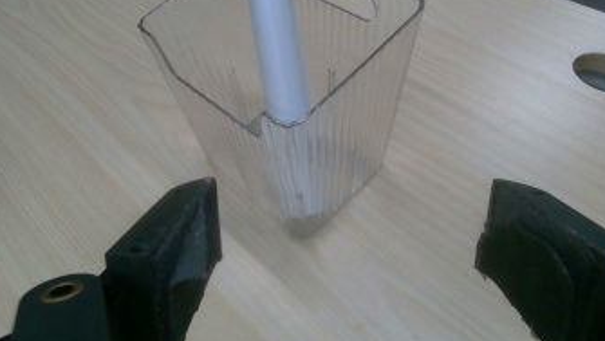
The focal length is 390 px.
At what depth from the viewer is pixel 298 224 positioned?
225mm

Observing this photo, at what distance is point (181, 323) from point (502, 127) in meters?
0.27

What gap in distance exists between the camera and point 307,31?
0.24 meters

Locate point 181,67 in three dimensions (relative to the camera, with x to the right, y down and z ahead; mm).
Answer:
(-68, -58, 224)

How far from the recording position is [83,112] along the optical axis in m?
0.31

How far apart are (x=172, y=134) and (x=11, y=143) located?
0.394 ft

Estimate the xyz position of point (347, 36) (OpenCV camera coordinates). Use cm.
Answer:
(2.6, -7.5, 22.0)

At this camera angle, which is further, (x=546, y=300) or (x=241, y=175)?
(x=241, y=175)

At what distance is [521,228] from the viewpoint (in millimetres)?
82

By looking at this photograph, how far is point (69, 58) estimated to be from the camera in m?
0.35

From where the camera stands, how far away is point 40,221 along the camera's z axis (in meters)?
0.26

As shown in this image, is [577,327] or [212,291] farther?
[212,291]

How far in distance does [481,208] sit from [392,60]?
12.2 centimetres

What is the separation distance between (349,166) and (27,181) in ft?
0.73

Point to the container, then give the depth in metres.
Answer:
[349,132], 0.186 metres

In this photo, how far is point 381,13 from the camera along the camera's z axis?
0.635ft

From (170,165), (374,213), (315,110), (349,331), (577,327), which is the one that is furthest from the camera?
(170,165)

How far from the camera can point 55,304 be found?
0.201 feet
